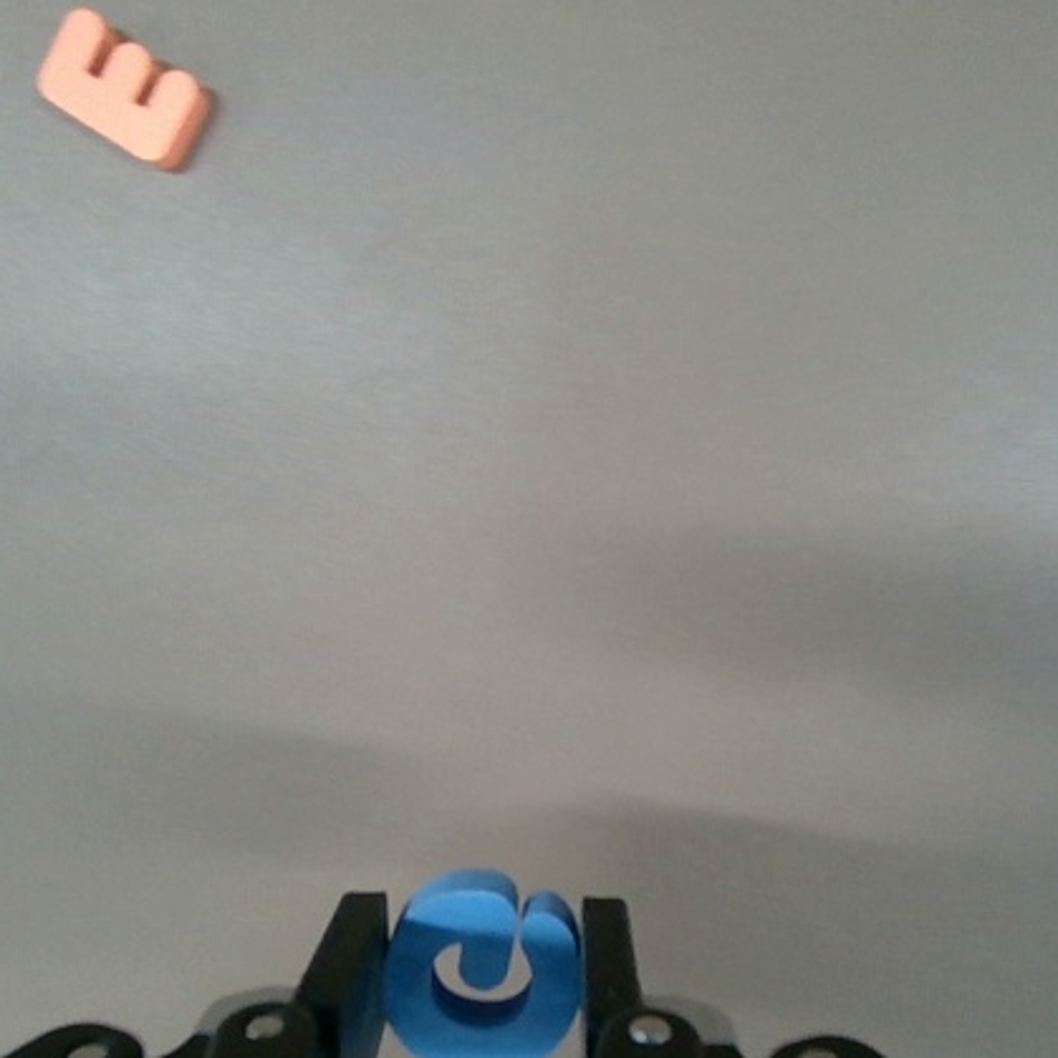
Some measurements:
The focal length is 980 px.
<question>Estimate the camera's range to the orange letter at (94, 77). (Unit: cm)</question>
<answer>20.7 cm</answer>
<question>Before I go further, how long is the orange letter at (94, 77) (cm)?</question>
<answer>3.4 cm</answer>
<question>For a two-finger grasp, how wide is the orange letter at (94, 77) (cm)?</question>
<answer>2.0 cm</answer>
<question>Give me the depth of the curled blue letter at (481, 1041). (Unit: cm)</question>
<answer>15.0 cm</answer>
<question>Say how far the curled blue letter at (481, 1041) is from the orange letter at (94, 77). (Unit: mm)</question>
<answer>207 mm</answer>
